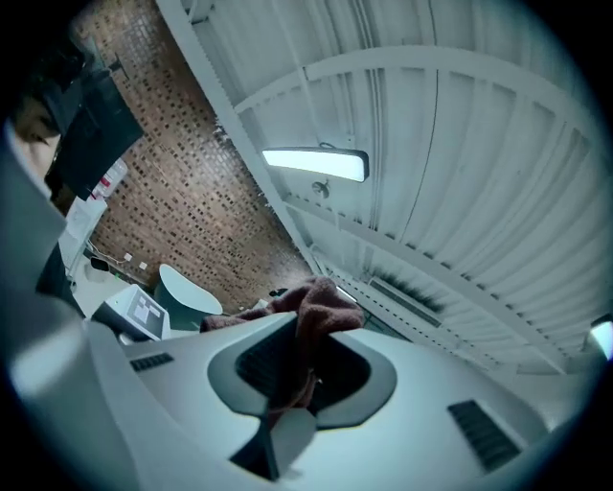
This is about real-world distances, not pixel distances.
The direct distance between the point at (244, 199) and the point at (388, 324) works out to 5.06 m.
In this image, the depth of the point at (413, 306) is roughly 1.83 m.
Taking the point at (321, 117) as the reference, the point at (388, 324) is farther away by 2.74 m.
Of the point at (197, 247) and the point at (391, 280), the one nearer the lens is the point at (197, 247).
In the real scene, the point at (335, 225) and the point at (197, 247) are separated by 2.09 m, point to point.
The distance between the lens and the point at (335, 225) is 2.00 m.
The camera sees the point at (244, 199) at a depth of 2.14 m.
